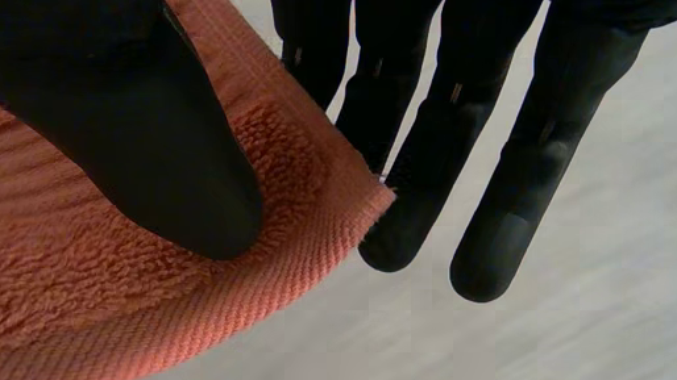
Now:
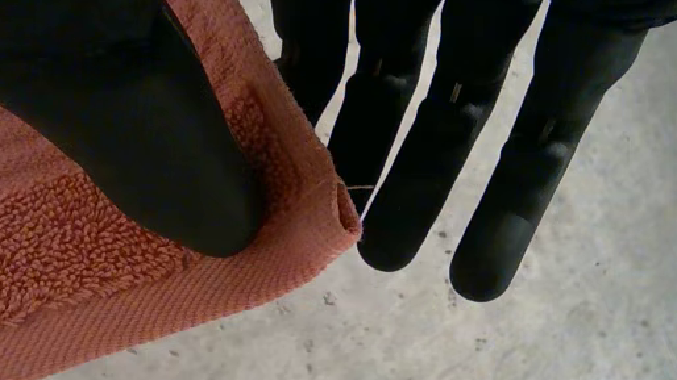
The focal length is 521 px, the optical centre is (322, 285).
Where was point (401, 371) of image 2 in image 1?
[516, 337]
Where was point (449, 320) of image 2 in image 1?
[572, 288]
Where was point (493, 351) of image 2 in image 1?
[616, 323]
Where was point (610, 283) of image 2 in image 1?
out of view
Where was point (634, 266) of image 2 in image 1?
out of view
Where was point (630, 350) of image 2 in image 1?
out of view
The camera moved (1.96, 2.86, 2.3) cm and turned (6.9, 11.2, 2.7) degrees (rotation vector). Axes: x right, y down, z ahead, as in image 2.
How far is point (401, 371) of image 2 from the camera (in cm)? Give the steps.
Match in image 1: (516, 337)
Lens distortion: small
Without the rotation = (516, 337) rotated by (-6.9, -11.2, -2.7) degrees = (412, 391)
Disparity in y = 391 − 371 = 20 px
Pixels from centre = 391 − 285 = 106 px
Depth = (focal length × move down − pixels from centre × move ahead) ÷ disparity = (521 × 2.86 − 106 × 2.3) ÷ 20 = (1490.06 − 243.8) ÷ 20 = 1246.26 ÷ 20 = 62.3 cm
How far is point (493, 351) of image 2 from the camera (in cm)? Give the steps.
Match in image 1: (616, 323)
Lens distortion: small
Without the rotation = (616, 323) rotated by (-6.9, -11.2, -2.7) degrees = (499, 370)
Disparity in y = 370 − 351 = 19 px
Pixels from centre = 370 − 285 = 85 px
Depth = (focal length × move down − pixels from centre × move ahead) ÷ disparity = (521 × 2.86 − 85 × 2.3) ÷ 19 = (1490.06 − 195.5) ÷ 19 = 1294.56 ÷ 19 = 68.1 cm
